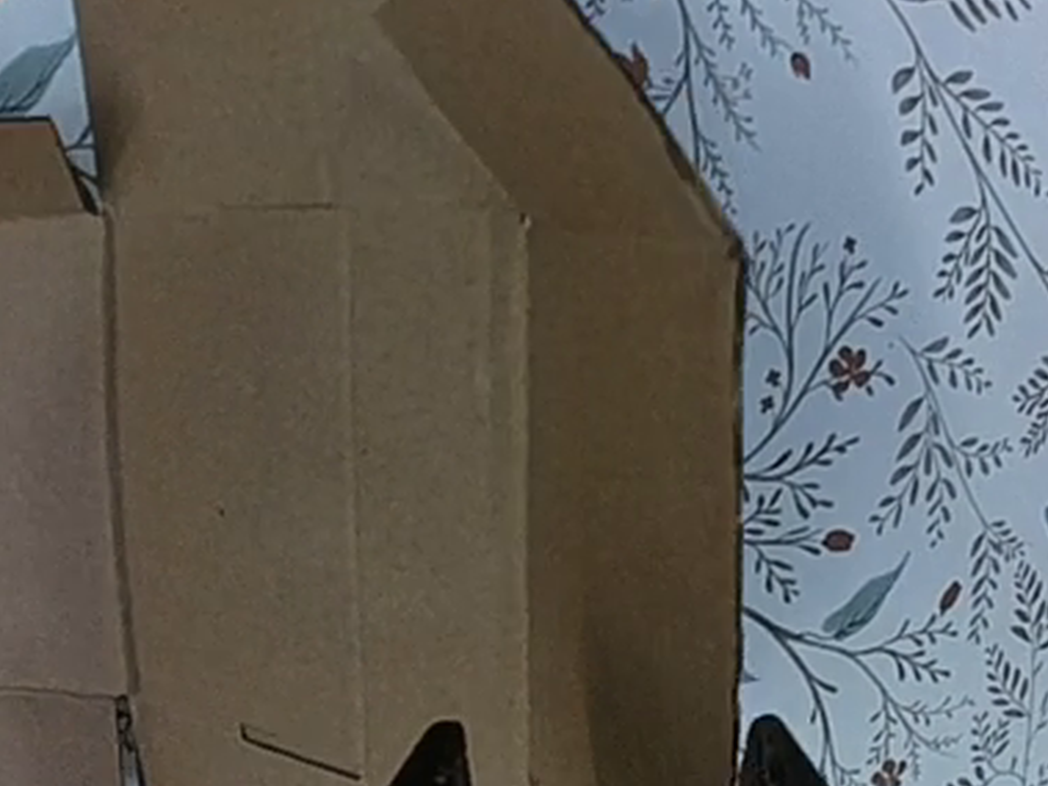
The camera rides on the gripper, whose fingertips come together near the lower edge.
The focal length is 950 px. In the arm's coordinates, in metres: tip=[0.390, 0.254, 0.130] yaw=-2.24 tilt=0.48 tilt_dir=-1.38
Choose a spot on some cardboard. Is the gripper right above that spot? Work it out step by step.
Cardboard: pixel (327, 446)
Spot straight below the gripper: (498, 594)
Offset right in the image ≈ -0.023 m
Offset up in the image ≈ 0.018 m
Image right, in the arm's axes = (cos(yaw), sin(yaw)) = (cos(-2.24), sin(-2.24)) = (-0.620, -0.784)
Image up, in the arm's axes = (-sin(yaw), cos(yaw)) = (0.784, -0.620)
Move = offset right × image right + offset up × image up = -0.023 × (-0.620, -0.784) + 0.018 × (0.784, -0.620) = (0.028, 0.007) m
Target = tip + move = (0.390, 0.254) + (0.028, 0.007) = (0.418, 0.261) m
Length of the move = √(0.028² + 0.007²) = 0.029 m
Lined up (within 0.02 m)? 0.029 ≥ 0.02, so no
